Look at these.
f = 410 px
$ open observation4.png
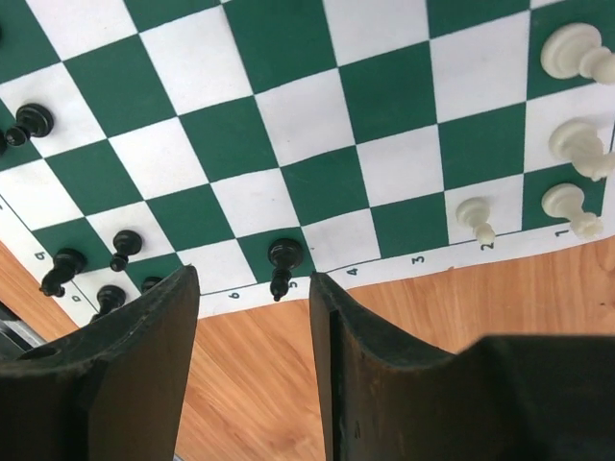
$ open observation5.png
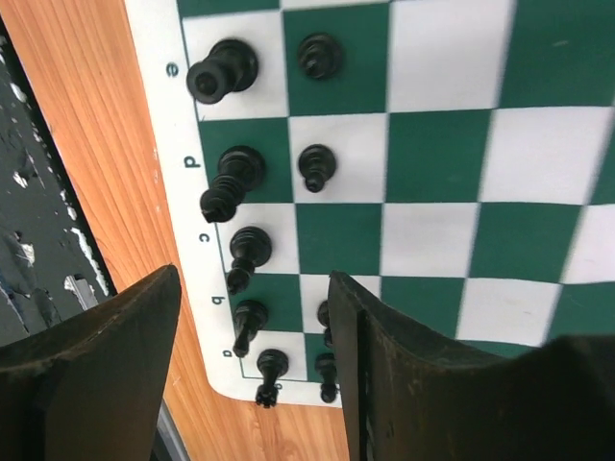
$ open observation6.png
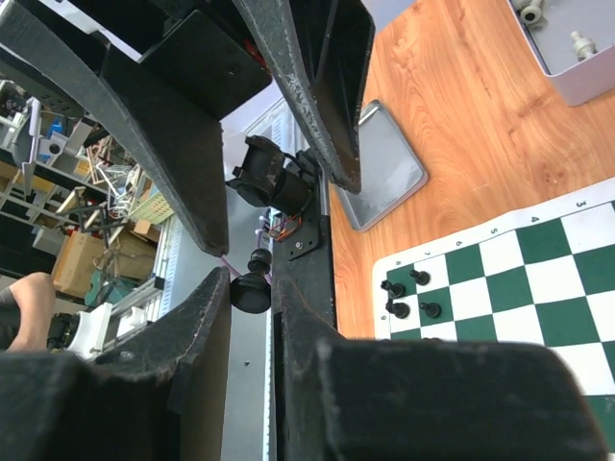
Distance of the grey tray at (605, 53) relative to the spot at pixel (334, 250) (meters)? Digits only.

0.349

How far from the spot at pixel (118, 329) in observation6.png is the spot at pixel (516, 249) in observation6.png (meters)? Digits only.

0.973

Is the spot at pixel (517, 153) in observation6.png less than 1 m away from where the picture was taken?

yes

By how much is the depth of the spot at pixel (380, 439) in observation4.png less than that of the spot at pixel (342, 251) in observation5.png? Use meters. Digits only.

0.125

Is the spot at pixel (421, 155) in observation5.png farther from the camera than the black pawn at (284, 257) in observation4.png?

no

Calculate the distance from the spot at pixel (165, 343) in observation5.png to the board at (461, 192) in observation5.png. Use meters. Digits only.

0.124

